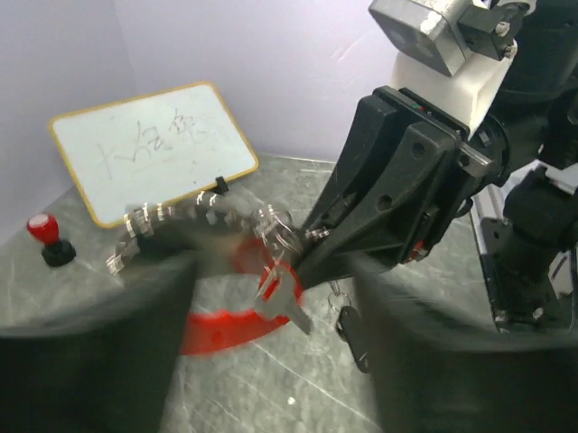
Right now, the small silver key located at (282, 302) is two inches from the gripper tips.
